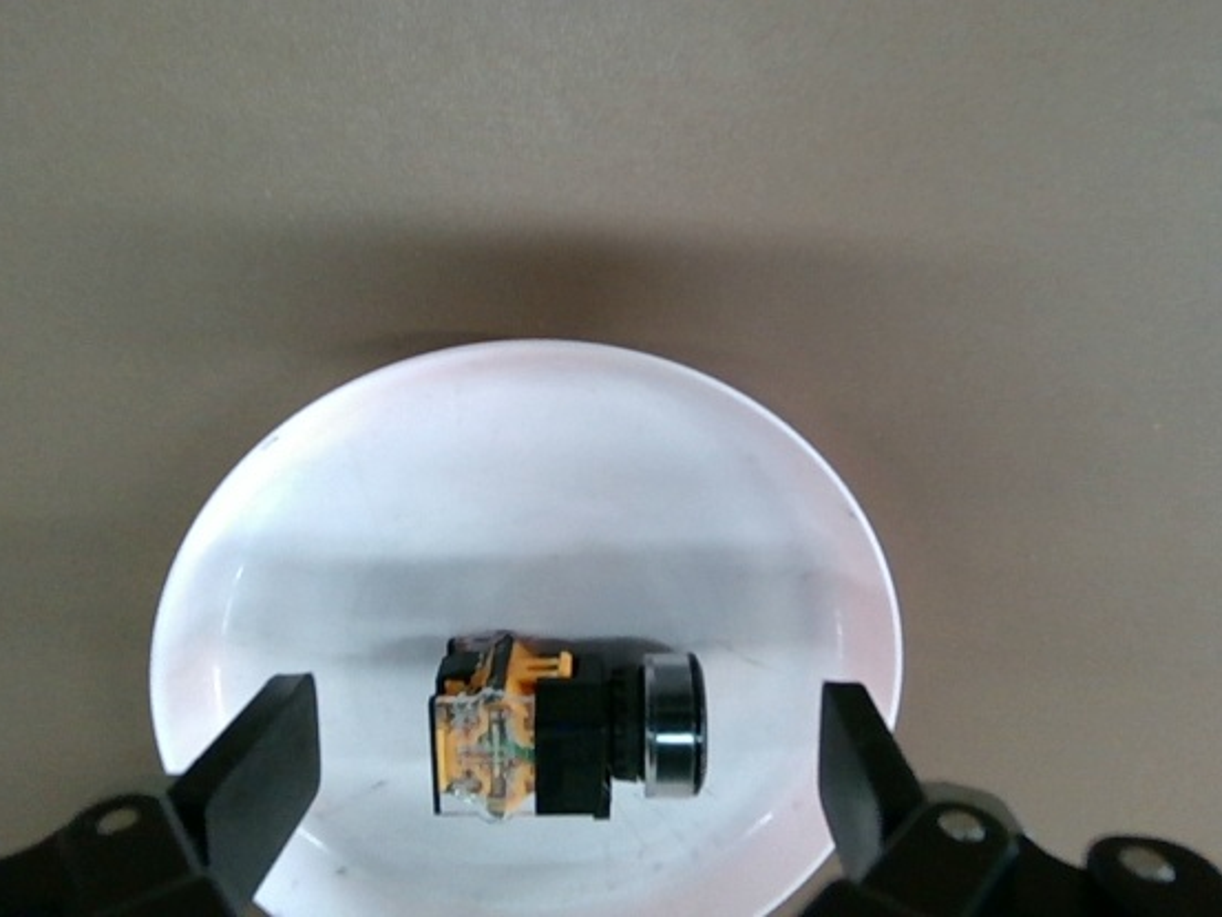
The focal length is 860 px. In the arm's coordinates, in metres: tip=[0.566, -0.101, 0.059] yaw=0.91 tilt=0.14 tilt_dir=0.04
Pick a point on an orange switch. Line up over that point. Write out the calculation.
Orange switch: pixel (564, 725)
Where the gripper would land: (567, 570)
Error right in the picture ~ -0.003 m
Error up in the picture ~ -0.027 m
Picture right, in the arm's axes = (cos(yaw), sin(yaw)) = (cos(0.91), sin(0.91)) = (0.614, 0.790)
Picture up, in the arm's axes = (-sin(yaw), cos(yaw)) = (-0.790, 0.614)
Move = error right * picture right + error up * picture up = -0.003 * (0.614, 0.790) + (-0.027) * (-0.790, 0.614) = (0.019, -0.019) m
Target = tip + move = (0.566, -0.101) + (0.019, -0.019) = (0.585, -0.120) m
Length of the move = sqrt(0.019**2 + (-0.019)**2) = 0.027 m
Already lined up (within 0.02 m)? 0.027 >= 0.02, so no
